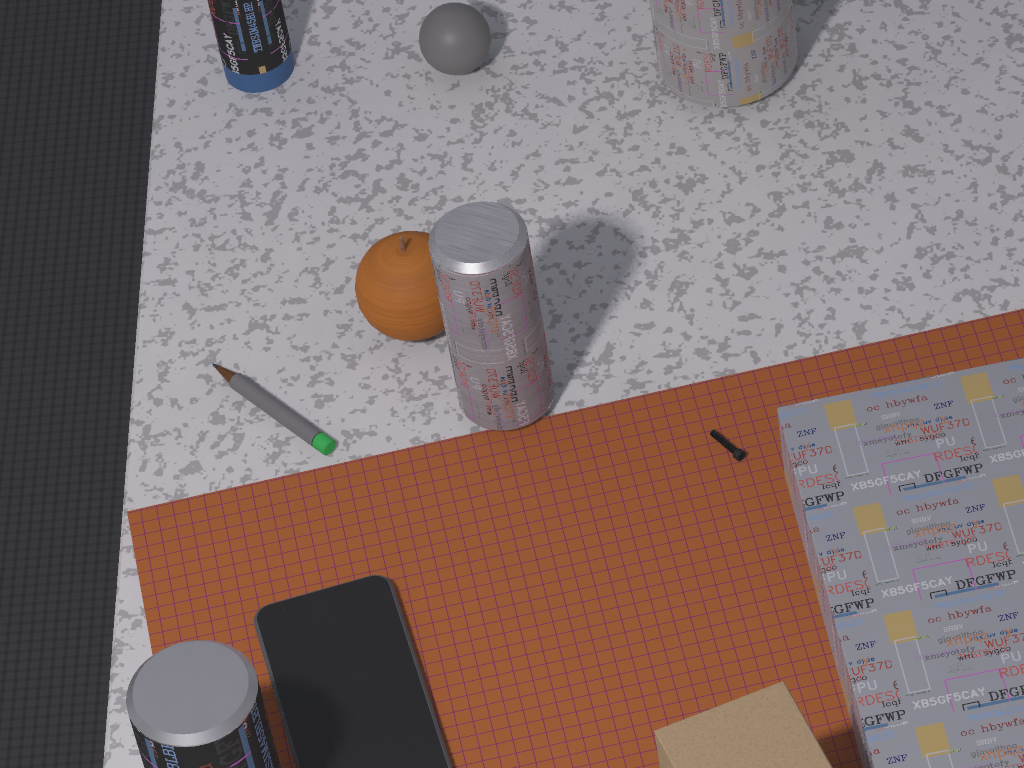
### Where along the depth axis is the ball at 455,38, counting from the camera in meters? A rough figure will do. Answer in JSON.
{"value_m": 2.6}

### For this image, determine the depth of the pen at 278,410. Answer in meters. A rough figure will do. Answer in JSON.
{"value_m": 2.5}

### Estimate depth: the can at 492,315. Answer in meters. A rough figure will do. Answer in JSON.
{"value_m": 2.4}

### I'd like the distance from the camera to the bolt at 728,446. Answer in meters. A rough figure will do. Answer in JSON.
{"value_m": 2.4}

